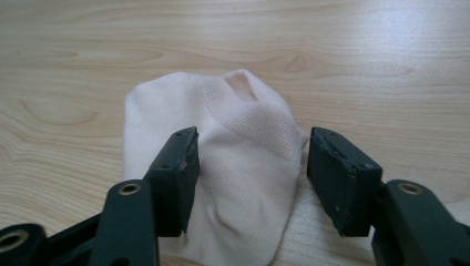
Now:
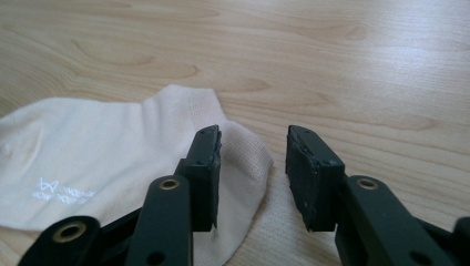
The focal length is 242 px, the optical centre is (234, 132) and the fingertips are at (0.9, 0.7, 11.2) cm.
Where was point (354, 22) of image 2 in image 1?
[293, 51]
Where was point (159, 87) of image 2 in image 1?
[101, 148]
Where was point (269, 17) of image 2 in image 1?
[210, 53]
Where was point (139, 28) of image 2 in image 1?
[84, 79]
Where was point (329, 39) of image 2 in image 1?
[269, 74]
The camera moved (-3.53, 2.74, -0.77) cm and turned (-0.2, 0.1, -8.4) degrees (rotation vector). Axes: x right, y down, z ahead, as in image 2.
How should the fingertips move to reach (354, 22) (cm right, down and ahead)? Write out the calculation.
In image 1: (293, 51)
Lens distortion: small
Corrected for the turn = (293, 51) rotated by (0.2, -0.1, 8.4) degrees = (304, 60)
Parallax in x = 304 - 354 = -50 px
Pixels from centre = 304 - 234 = 70 px
Depth = (focal length * move right - pixels from centre * move ahead) / parallax = (242 * (-3.53) - 70 * (-0.77)) / (-50) = (-854.26 - (-53.9)) / (-50) = -800.36 / (-50) = 16.0 cm
Right of the camera = (x - centre x) * depth / focal length = (354 - 234) * 16.0 / 242 = 7.9 cm
Down from the camera = (y - centre y) * depth / focal length = (22 - 132) * 16.0 / 242 = -7.3 cm
Offset = (right, down, depth) - fingertips = (7.9, -7.3, 16.0) - (0.9, 0.7, 11.2) = (7.0, -8.0, 4.8) cm
Between the fingers? no
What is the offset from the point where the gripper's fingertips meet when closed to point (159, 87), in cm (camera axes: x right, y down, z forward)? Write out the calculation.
In image 1: (101, 148)
Lens distortion: small
Corrected for the turn = (101, 148) rotated by (0.2, -0.1, 8.4) degrees = (100, 128)
Parallax in x = 100 - 159 = -59 px
Pixels from centre = 100 - 234 = -134 px
Depth = (focal length * move right - pixels from centre * move ahead) / parallax = (242 * (-3.53) - (-134) * (-0.77)) / (-59) = (-854.26 - 103.18) / (-59) = -957.44 / (-59) = 16.2 cm
Right of the camera = (x - centre x) * depth / focal length = (159 - 234) * 16.2 / 242 = -5.0 cm
Down from the camera = (y - centre y) * depth / focal length = (87 - 132) * 16.2 / 242 = -3.0 cm
Offset = (right, down, depth) - fingertips = (-5.0, -3.0, 16.2) - (0.9, 0.7, 11.2) = (-5.9, -3.7, 5.0) cm
Between the fingers? no
